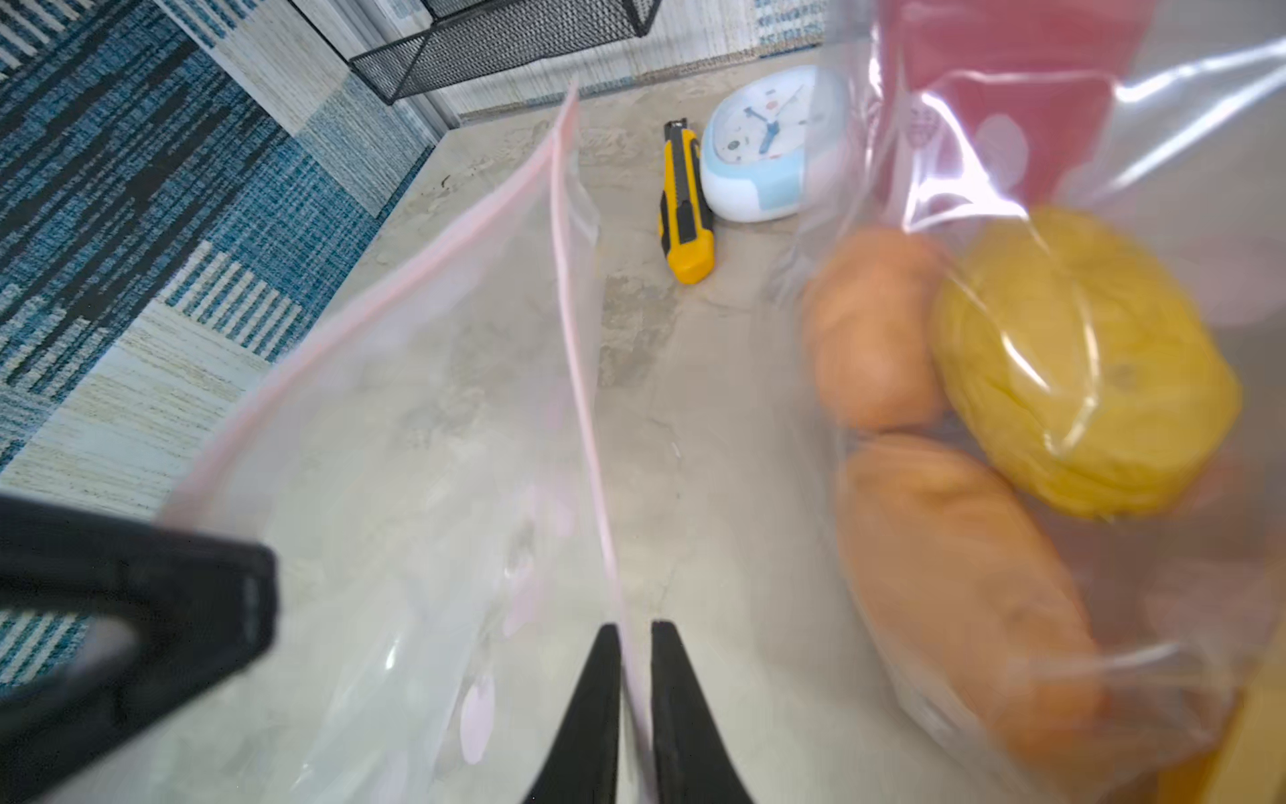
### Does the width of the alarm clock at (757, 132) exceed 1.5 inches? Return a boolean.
True

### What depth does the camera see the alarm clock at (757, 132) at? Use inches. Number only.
12

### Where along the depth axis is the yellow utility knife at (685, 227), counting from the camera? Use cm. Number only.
30

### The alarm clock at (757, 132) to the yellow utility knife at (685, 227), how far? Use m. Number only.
0.08

